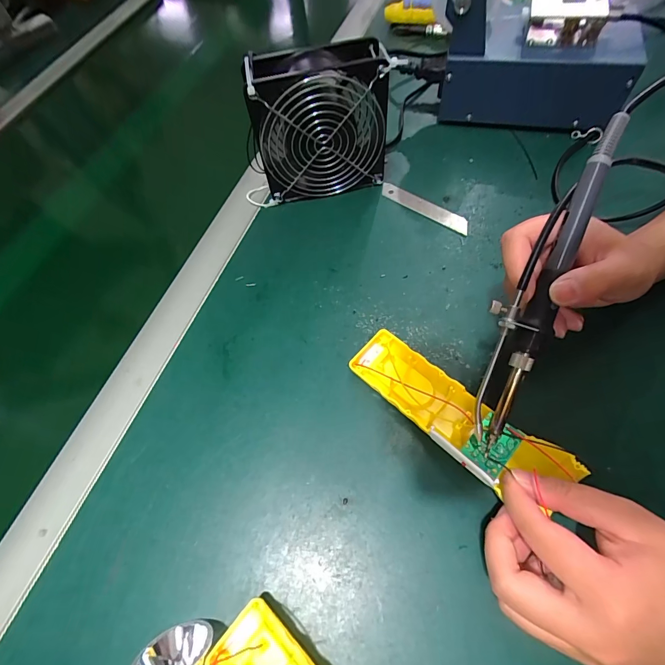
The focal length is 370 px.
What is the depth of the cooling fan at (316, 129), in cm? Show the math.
Opposite edges: (316, 46), (316, 198)
Real size across the view ~ 14.4 cm
Size in pixels = 198 - 46 = 152 px
Distance = focal length * real size / size in pixels = 370 * 14.4 / 152 = 35.1 cm
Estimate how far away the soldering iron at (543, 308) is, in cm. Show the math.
Opposite edges: (611, 120), (486, 455)
Real size across the view ~ 22.0 cm
Size in pixels = sqrt((611 - 486)**2 + (455 - 120)**2) = 358 px
Distance = focal length * real size / size in pixels = 370 * 22.0 / 358 = 22.7 cm
